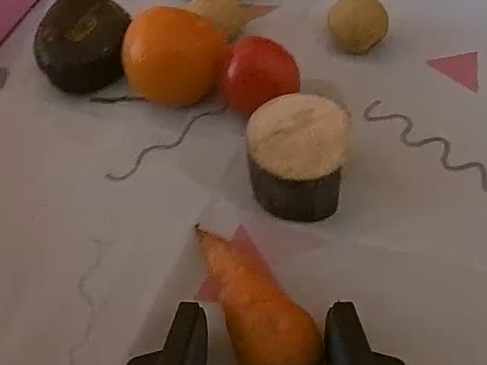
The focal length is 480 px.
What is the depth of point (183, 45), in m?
0.164
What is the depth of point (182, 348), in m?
0.096
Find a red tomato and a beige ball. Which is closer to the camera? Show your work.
Red tomato: at (262, 74), depth: about 16.1 cm
Beige ball: at (356, 23), depth: about 18.5 cm
Comparison: 16.1 < 18.5
Closer: red tomato
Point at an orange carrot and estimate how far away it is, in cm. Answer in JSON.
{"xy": [268, 315], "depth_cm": 11.1}
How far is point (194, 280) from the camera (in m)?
0.137
